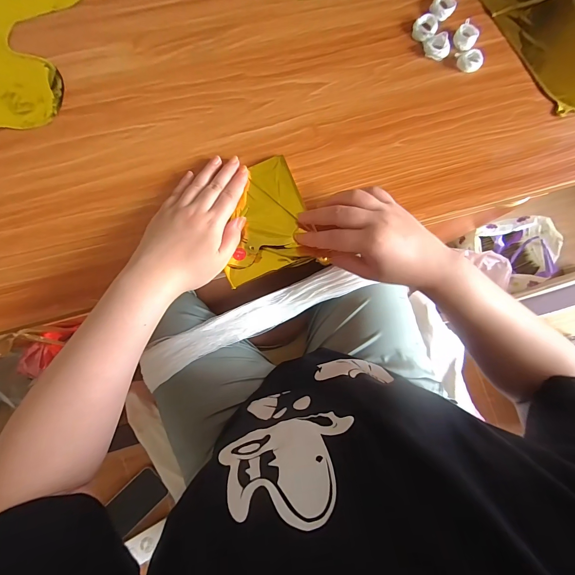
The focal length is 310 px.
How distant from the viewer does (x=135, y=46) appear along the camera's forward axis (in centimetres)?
37.8

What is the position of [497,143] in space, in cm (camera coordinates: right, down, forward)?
(26.5, -18.1, 39.5)

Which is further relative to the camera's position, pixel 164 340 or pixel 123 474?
pixel 123 474

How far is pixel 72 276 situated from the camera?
0.339 m

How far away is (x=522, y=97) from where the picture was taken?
15.73 inches

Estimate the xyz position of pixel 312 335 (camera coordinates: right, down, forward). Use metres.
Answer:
(0.049, 0.096, 0.622)

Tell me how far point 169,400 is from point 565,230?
1.539 m

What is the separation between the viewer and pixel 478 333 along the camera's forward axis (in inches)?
13.98

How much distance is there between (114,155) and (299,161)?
8.47 inches

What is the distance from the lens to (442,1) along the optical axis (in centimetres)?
40.1

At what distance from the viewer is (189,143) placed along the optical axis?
0.369m

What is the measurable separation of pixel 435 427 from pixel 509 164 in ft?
1.120

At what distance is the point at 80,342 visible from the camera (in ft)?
0.929

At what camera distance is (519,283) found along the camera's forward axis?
92.1 centimetres

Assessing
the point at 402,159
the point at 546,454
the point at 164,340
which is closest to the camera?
the point at 546,454

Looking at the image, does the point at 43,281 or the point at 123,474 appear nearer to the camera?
the point at 43,281

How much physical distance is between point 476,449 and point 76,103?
20.75 inches

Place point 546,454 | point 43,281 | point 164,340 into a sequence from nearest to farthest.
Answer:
point 546,454, point 43,281, point 164,340

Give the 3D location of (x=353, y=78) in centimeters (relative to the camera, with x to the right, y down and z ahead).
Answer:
(8.2, -26.1, 39.1)

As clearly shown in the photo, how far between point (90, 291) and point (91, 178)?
13.1cm

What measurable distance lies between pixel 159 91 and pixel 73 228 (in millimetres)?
190

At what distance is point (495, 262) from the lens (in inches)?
33.22

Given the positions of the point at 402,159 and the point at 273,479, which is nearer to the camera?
the point at 273,479
